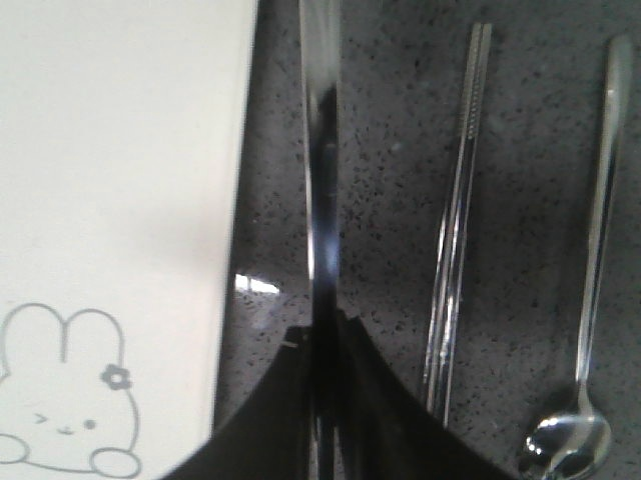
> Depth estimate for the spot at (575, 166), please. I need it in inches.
7.5 inches
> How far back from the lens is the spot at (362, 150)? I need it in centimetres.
18.8 centimetres
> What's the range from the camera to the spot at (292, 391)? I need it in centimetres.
8.4 centimetres
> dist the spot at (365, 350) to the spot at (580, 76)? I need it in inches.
5.8 inches
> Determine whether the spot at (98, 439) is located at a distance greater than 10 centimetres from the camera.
yes
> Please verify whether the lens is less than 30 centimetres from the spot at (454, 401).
yes
